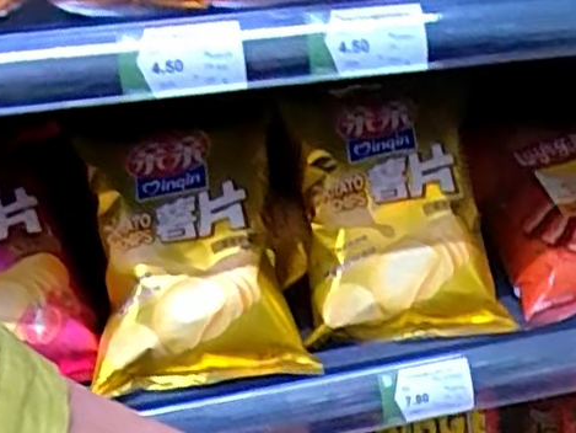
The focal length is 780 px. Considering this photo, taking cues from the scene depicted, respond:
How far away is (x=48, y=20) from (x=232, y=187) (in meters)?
0.196

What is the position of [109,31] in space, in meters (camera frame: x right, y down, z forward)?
(-0.103, -0.107, 0.449)

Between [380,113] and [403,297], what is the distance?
145mm

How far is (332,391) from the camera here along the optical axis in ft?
1.924

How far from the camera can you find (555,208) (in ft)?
2.081

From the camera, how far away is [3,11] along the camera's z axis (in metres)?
0.438

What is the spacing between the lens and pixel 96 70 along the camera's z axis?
0.458 metres

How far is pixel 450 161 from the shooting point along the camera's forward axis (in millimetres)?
589

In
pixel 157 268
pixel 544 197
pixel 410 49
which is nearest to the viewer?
pixel 410 49

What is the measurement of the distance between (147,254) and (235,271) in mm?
65

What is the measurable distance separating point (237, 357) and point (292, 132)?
0.182m

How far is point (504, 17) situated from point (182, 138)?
0.259m

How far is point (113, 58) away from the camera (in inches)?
17.83

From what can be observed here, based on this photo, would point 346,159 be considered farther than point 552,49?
Yes

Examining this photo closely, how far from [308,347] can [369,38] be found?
0.254 m

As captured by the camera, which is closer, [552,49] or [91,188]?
[552,49]

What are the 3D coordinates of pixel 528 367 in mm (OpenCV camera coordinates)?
(187, 117, 602)

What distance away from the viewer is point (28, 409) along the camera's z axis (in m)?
0.239

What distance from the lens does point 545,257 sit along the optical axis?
611 mm

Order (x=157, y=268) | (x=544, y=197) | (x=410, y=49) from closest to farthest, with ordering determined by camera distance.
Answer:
(x=410, y=49), (x=157, y=268), (x=544, y=197)

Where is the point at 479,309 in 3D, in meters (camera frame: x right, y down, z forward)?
(0.148, 0.072, 0.599)

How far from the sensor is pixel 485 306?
60.1 centimetres

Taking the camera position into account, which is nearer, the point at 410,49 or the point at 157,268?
the point at 410,49
